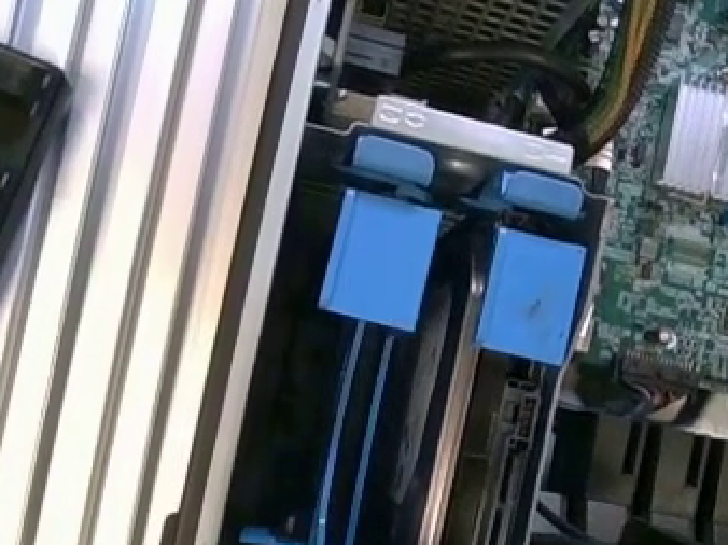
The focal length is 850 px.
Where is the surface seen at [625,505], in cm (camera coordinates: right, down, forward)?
(7.8, 6.9, 24.3)

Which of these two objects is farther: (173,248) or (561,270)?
(173,248)

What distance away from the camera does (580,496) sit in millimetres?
244

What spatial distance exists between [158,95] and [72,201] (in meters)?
0.053

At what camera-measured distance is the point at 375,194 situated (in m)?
0.192

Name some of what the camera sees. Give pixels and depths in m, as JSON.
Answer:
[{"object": "upright disk", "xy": [485, 477], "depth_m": 0.183}]

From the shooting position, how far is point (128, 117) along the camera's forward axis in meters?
0.342

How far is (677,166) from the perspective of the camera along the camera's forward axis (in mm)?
326

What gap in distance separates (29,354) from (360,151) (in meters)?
0.203

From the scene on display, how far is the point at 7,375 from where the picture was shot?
1.067 ft

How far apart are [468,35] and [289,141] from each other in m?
0.118

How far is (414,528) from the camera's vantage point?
18.6 centimetres

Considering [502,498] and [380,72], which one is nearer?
[502,498]

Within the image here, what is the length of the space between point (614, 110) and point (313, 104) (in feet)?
0.318

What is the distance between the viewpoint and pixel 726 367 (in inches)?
12.93

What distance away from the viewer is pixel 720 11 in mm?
345

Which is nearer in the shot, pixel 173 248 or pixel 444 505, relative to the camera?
pixel 444 505

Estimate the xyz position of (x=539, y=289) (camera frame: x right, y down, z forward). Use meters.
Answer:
(0.038, 0.004, 0.183)
